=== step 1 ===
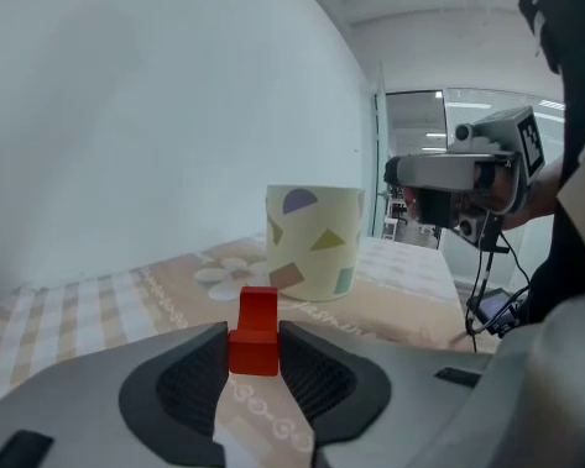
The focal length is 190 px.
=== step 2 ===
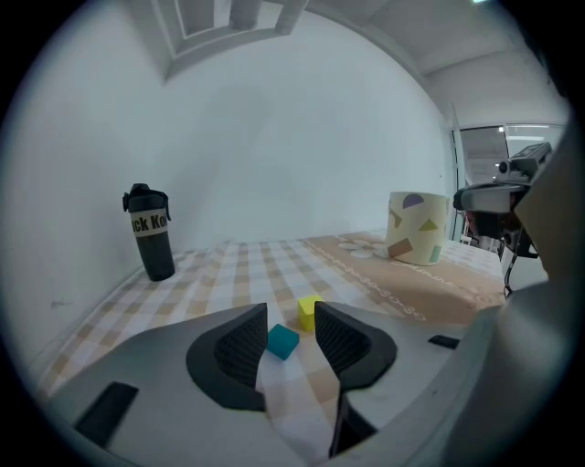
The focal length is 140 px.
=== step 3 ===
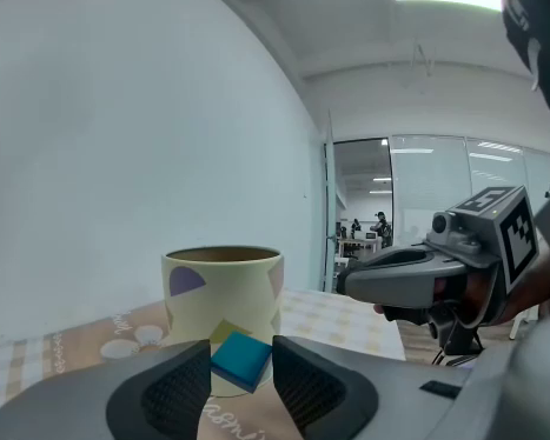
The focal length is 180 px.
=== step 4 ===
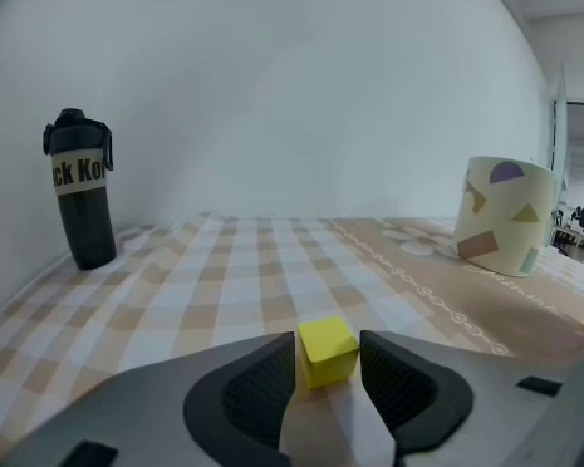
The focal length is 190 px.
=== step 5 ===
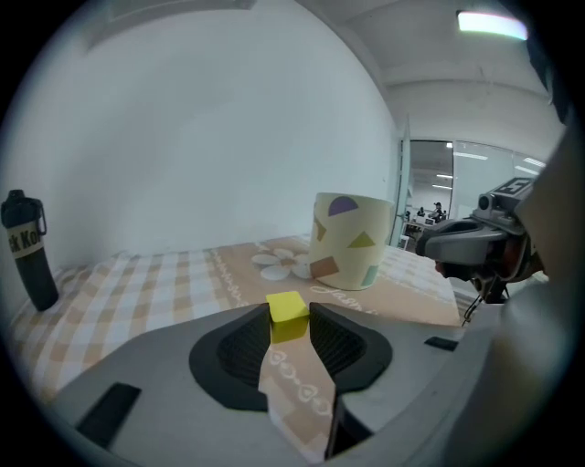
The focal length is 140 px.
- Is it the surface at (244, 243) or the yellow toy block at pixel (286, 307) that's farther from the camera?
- The surface at (244, 243)
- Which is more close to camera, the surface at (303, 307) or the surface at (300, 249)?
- The surface at (303, 307)
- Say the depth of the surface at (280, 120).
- Roughly 17.7 in
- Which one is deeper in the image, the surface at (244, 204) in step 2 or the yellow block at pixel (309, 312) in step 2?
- The surface at (244, 204) in step 2
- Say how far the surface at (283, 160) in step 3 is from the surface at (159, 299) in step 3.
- Roughly 46.2 in
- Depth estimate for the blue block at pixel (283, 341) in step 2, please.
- Roughly 4.9 in
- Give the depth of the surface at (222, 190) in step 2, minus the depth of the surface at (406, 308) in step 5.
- 9.1 in
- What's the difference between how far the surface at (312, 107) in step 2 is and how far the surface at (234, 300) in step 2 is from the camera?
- Roughly 10.2 in
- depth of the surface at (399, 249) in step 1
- Roughly 22.8 in
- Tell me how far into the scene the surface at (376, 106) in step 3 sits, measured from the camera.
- Roughly 94.8 in
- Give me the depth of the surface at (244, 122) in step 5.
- Roughly 14.7 in
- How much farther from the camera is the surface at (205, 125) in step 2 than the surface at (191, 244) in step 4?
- 2.1 in
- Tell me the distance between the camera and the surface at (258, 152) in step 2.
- Roughly 17.2 in
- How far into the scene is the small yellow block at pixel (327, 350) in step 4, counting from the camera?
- Roughly 4.2 in
